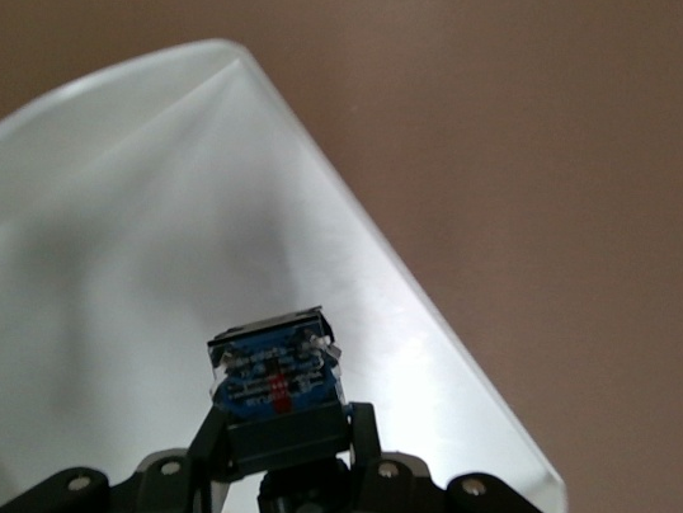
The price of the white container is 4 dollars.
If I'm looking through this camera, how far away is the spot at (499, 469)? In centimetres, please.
23.6 centimeters.
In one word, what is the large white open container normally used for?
Storage
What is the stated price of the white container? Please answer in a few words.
4 dollars
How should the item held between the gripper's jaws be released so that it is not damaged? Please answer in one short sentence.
Lower it close to the surface beneath before opening the jaws gently.
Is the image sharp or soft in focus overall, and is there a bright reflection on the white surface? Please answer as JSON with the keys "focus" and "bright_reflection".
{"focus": "soft", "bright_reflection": true}
